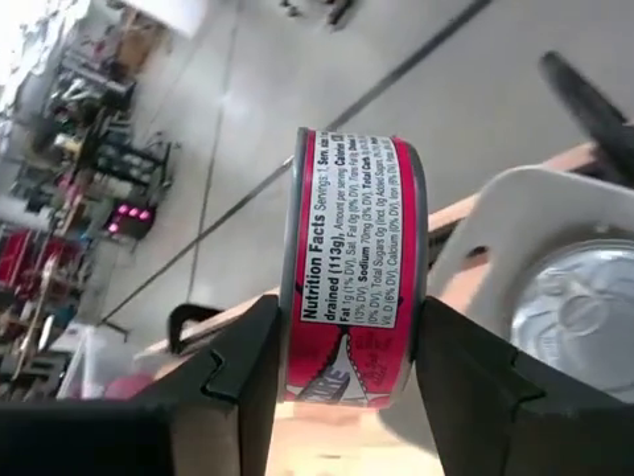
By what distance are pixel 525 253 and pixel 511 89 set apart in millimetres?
1391

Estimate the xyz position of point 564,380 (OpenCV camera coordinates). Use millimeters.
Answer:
(37, 21, 65)

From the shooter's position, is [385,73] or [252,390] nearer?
[252,390]

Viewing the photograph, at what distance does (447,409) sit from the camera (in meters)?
0.08

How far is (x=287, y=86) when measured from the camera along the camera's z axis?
2.95 m

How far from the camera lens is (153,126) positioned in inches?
209.63

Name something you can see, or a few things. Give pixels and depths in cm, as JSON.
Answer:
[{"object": "red-labelled can", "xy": [353, 262], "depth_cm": 9.8}]

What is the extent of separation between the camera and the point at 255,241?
2529 mm

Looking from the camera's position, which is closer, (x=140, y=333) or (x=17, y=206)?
(x=140, y=333)

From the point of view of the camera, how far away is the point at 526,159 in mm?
1290

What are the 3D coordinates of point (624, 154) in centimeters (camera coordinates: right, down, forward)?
(14.8, -4.0, 20.9)

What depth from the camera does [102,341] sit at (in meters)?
0.57

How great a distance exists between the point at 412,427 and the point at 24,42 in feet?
18.33

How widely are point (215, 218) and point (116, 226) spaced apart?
87.76 inches

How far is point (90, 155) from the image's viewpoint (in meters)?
4.76

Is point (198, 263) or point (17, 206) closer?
point (198, 263)

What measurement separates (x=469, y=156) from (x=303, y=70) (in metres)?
1.68

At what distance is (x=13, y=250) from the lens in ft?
14.58
